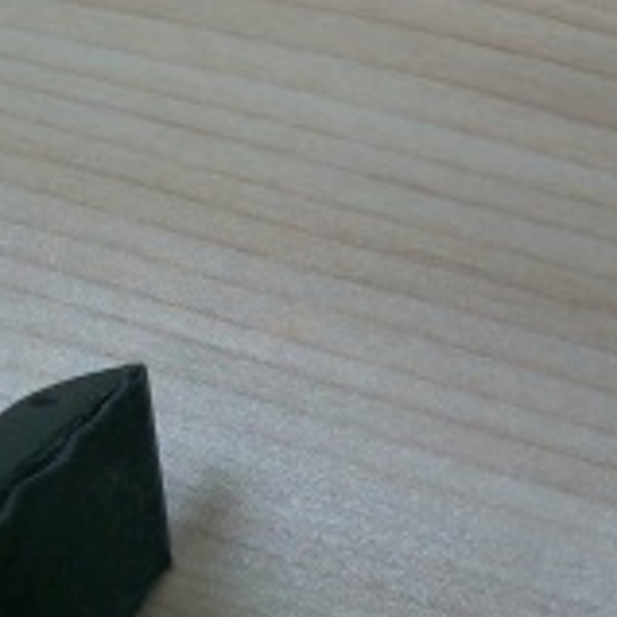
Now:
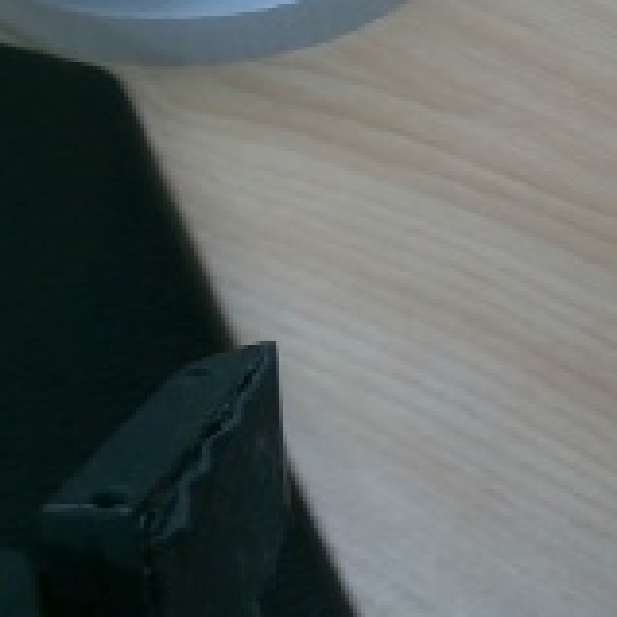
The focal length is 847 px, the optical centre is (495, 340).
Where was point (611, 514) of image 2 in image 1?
[168, 376]
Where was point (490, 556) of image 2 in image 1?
out of view
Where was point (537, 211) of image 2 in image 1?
out of view
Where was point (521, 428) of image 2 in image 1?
[28, 279]
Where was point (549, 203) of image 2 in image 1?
out of view
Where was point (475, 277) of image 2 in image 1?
out of view
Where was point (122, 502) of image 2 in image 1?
on the gripper
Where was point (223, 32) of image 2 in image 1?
out of view
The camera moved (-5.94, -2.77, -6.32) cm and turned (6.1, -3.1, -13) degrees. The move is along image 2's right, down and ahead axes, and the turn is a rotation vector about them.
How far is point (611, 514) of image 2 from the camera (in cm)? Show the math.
Same point in image 1: (168, 376)
Lens distortion: small
With the camera's turn undone = (168, 376) rotated by (-6.1, 3.1, 13) degrees = (208, 396)
Parallax in x = 208 − 611 = -403 px
Pixels from centre = 208 − 495 = -287 px
Depth = (focal length × move right − pixels from centre × move ahead) / parallax = (847 × (-5.94) − (-287) × (-6.32)) / (-403) = (-5031.18 − 1813.84) / (-403) = -6845.02 / (-403) = 17.0 cm
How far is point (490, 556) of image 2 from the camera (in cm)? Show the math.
Same point in image 1: out of view, so can't triangulate
Depth ≈ 16.3 cm
